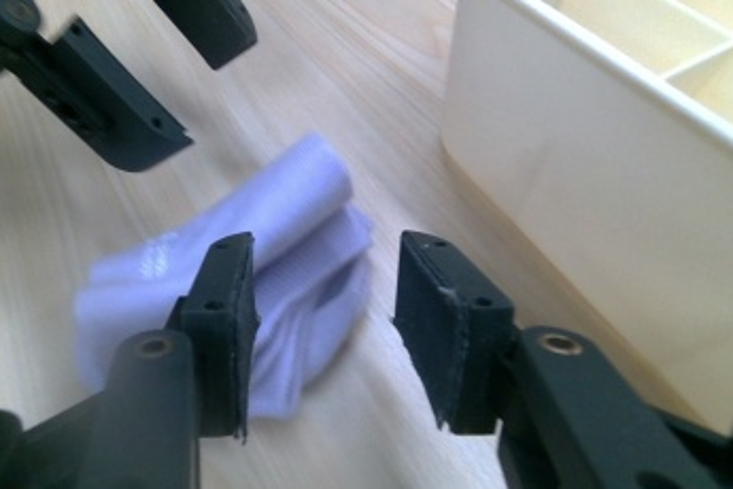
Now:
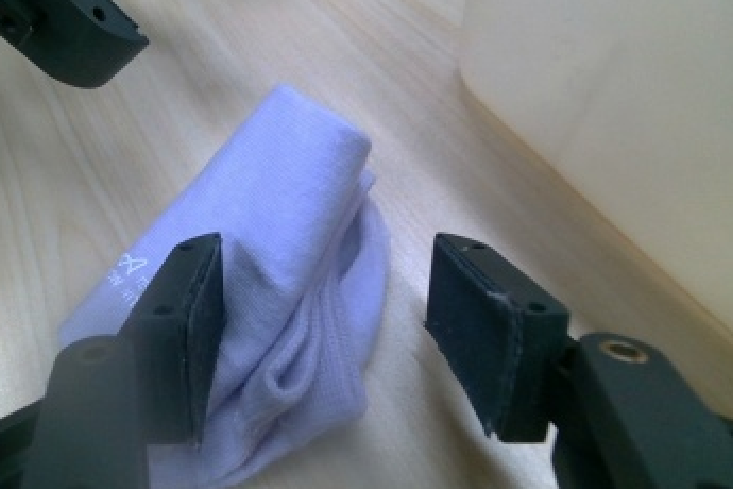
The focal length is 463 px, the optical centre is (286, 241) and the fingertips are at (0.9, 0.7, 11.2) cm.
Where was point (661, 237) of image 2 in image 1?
[592, 281]
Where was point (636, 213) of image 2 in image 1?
[573, 261]
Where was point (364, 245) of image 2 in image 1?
[344, 292]
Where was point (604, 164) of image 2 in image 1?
[549, 222]
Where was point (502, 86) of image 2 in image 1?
[473, 154]
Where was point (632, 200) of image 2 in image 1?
[570, 251]
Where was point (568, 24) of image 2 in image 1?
[517, 117]
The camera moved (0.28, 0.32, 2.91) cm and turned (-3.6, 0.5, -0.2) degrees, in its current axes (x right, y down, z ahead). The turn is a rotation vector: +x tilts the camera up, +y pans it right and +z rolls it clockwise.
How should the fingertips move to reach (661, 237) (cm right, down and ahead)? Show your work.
In image 1: (592, 281)
Lens distortion: small
Without the rotation = (592, 281) rotated by (3.6, -0.5, 0.2) degrees = (585, 253)
Parallax in x = 585 − 661 = -76 px
Pixels from centre = 585 − 286 = 299 px
Depth = (focal length × move right − pixels from centre × move ahead) / parallax = (463 × 0.28 − 299 × 2.91) / (-76) = (129.64 − 870.09) / (-76) = -740.45 / (-76) = 9.7 cm
Right of the camera = (x − centre x) × depth / focal length = (661 − 286) × 9.7 / 463 = 7.9 cm
Down from the camera = (y − centre y) × depth / focal length = (237 − 241) × 9.7 / 463 = -0.1 cm
Offset = (right, down, depth) − fingertips = (7.9, -0.1, 9.7) − (0.9, 0.7, 11.2) = (7.0, -0.8, -1.5) cm
Between the fingers? no
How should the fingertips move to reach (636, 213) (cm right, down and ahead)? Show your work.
In image 1: (573, 261)
Lens distortion: small
Without the rotation = (573, 261) rotated by (3.6, -0.5, 0.2) degrees = (567, 233)
Parallax in x = 567 − 636 = -69 px
Pixels from centre = 567 − 286 = 281 px
Depth = (focal length × move right − pixels from centre × move ahead) / parallax = (463 × 0.28 − 281 × 2.91) / (-69) = (129.64 − 817.71) / (-69) = -688.07 / (-69) = 10.0 cm
Right of the camera = (x − centre x) × depth / focal length = (636 − 286) × 10.0 / 463 = 7.6 cm
Down from the camera = (y − centre y) × depth / focal length = (213 − 241) × 10.0 / 463 = -0.6 cm
Offset = (right, down, depth) − fingertips = (7.6, -0.6, 10.0) − (0.9, 0.7, 11.2) = (6.7, -1.3, -1.2) cm
Between the fingers? no
